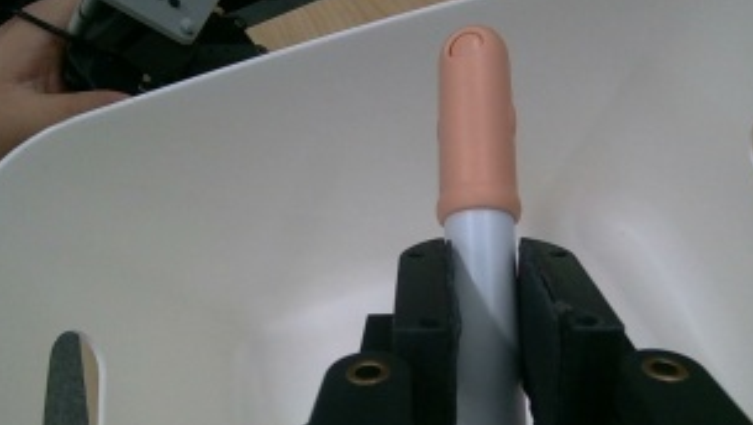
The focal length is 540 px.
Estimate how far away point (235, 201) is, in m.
0.209
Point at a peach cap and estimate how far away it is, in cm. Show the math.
Location: (477, 117)
Opposite edges: (438, 124), (514, 124)
Span in the image = 514 - 438 = 76 px
True span ≈ 1.7 cm
Distance from the camera = focal length * true span / span in the image = 540 * 1.7 / 76 = 12.1 cm
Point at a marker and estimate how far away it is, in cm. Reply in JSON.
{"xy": [477, 203], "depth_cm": 10.5}
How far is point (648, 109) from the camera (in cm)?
21.5
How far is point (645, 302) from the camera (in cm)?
25.2
